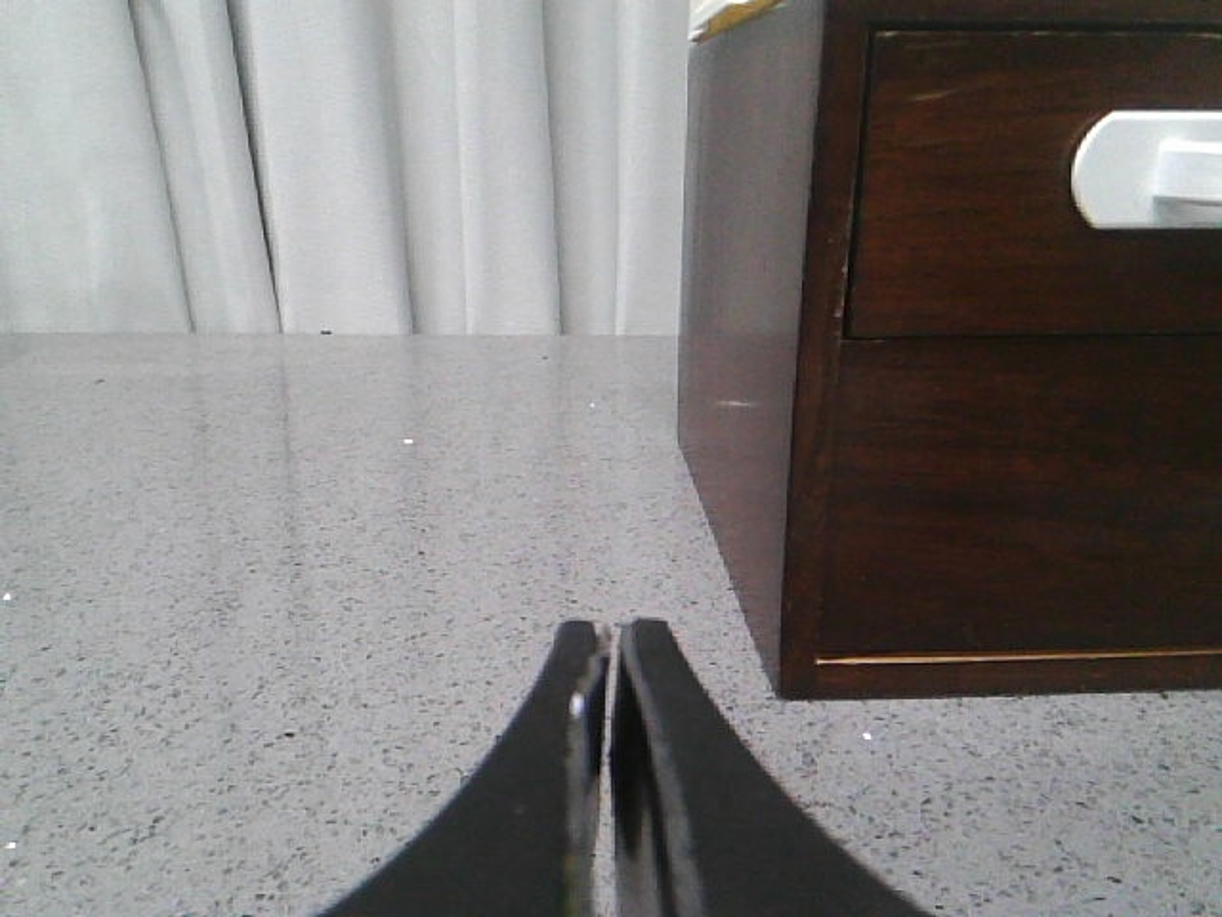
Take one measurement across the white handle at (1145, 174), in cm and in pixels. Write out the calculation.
True size ≈ 2.9 cm
Edge pixels: (1145, 111), (1145, 228)
Size in the image = 228 − 111 = 117 px
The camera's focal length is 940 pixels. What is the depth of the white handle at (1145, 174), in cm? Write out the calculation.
Distance from the camera = focal length × true size ÷ size in the image = 940 × 2.9 ÷ 117 = 23.3 cm
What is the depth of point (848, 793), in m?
0.256
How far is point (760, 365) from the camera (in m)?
0.307
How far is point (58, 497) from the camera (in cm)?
44.7
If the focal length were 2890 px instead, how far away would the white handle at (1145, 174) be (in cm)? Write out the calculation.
Distance from the camera = focal length × true size ÷ size in the image = 2890 × 2.9 ÷ 117 = 71.6 cm
